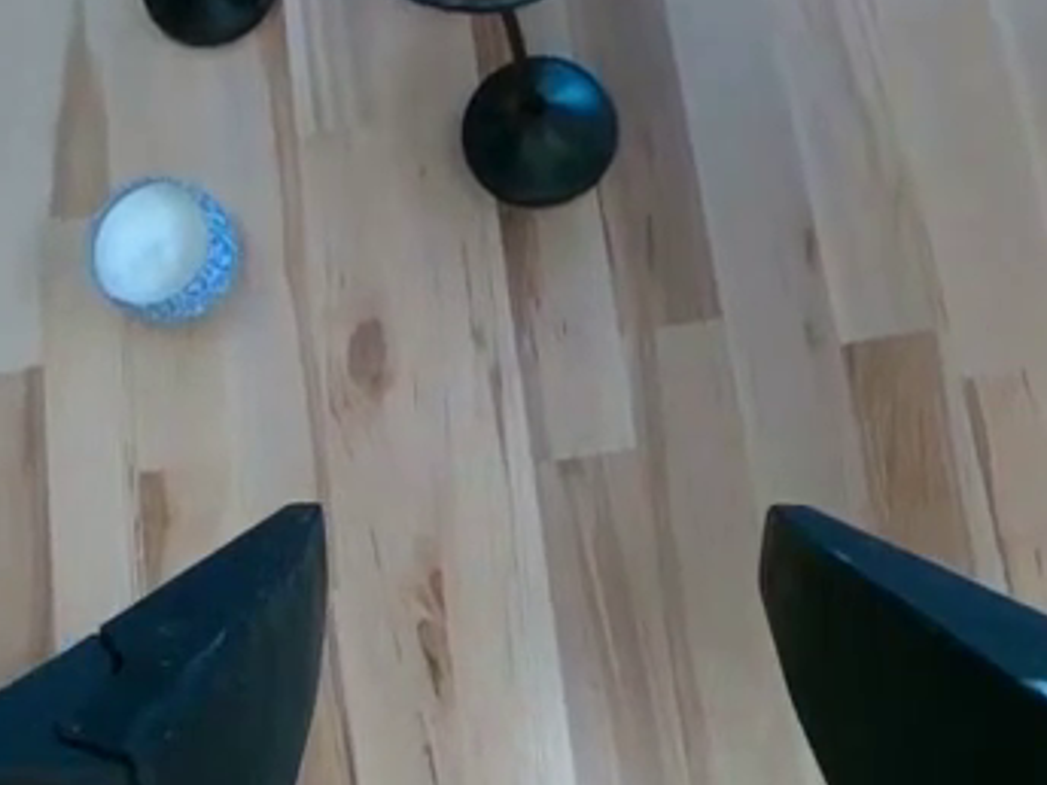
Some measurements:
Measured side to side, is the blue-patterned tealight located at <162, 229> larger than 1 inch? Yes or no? Yes
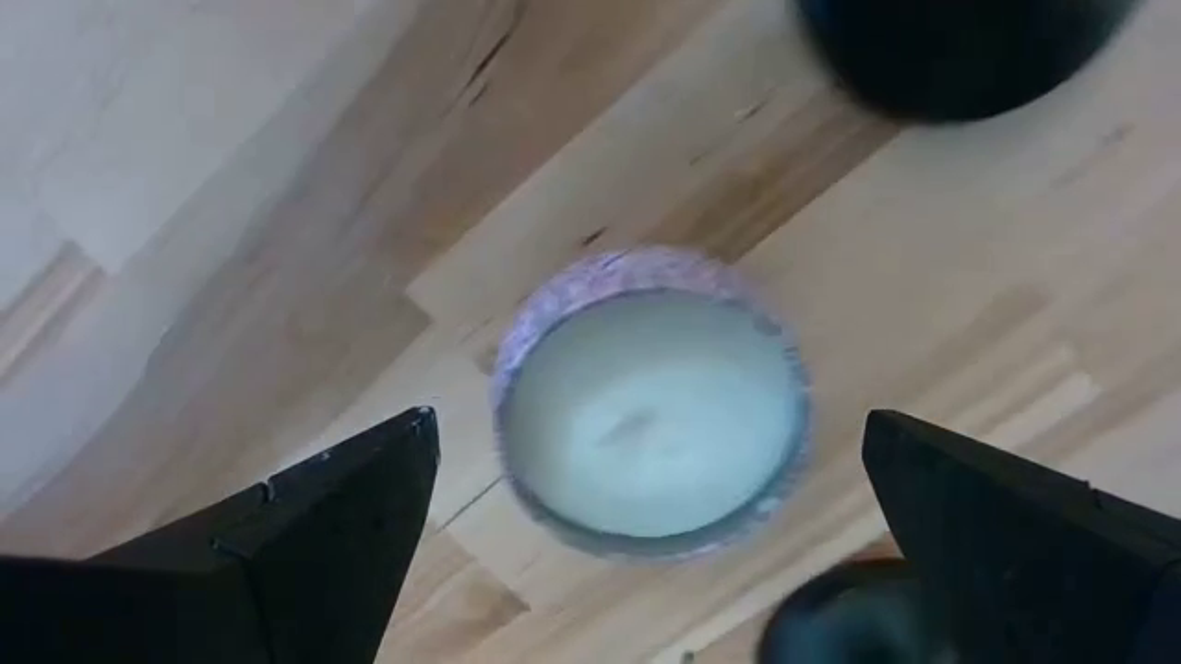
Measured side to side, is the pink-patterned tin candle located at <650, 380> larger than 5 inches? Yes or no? No
